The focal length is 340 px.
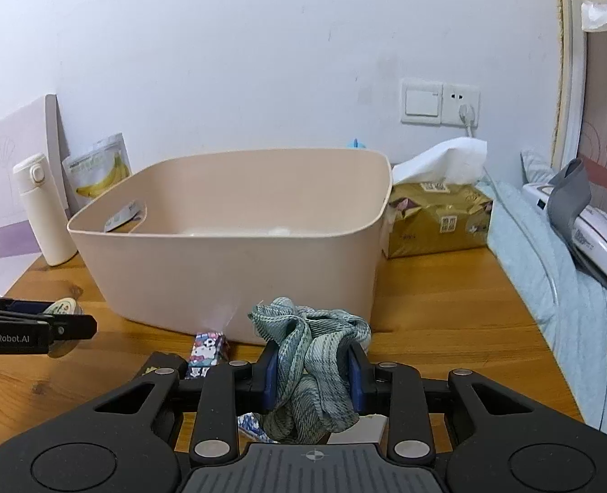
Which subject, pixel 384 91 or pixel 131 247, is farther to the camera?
pixel 384 91

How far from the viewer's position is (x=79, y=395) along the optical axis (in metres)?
0.241

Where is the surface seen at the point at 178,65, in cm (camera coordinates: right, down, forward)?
(-25.7, -37.7, 59.4)

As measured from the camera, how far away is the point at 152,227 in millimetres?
411

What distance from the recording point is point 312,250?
20.4 cm

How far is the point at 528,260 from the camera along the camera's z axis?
1.198ft

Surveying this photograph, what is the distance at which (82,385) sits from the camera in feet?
0.824

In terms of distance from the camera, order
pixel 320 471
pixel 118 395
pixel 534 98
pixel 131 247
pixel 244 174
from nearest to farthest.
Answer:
pixel 320 471 → pixel 118 395 → pixel 131 247 → pixel 244 174 → pixel 534 98

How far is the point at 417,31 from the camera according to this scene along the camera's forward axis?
0.540 metres

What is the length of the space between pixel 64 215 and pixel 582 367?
0.828 meters

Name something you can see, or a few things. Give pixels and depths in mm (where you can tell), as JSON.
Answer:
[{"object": "gold tissue pack", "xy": [438, 216], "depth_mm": 353}, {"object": "crumpled green checked cloth", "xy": [313, 361], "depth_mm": 114}, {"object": "bin", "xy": [245, 266], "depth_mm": 220}, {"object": "black block", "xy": [161, 364]}]

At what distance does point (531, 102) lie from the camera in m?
0.582

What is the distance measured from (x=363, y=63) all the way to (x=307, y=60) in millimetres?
109

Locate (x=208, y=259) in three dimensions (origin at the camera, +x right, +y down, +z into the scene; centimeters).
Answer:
(-6.4, 0.8, 22.3)

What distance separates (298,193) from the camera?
0.404m

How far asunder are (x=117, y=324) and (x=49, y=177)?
283 millimetres

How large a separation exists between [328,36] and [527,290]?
1.819ft

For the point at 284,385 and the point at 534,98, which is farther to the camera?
the point at 534,98
